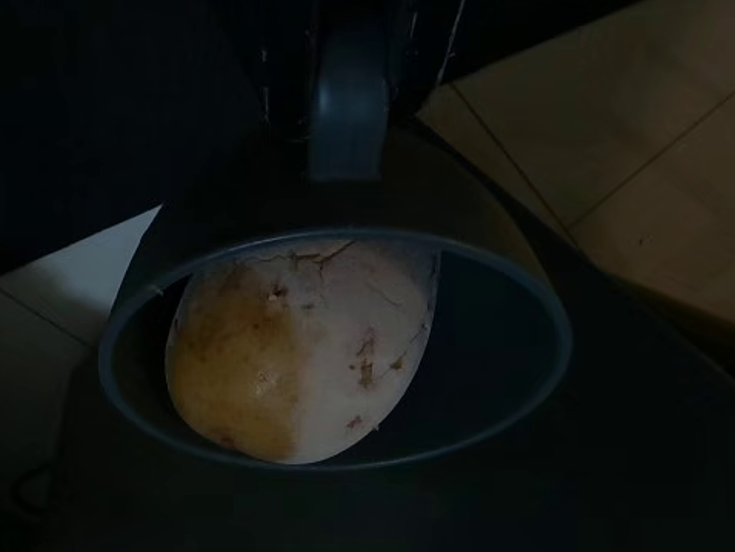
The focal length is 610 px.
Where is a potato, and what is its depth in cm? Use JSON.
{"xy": [299, 340], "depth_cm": 11.2}
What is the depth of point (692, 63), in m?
0.818
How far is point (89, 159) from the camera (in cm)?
68.1
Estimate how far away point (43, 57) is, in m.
0.623
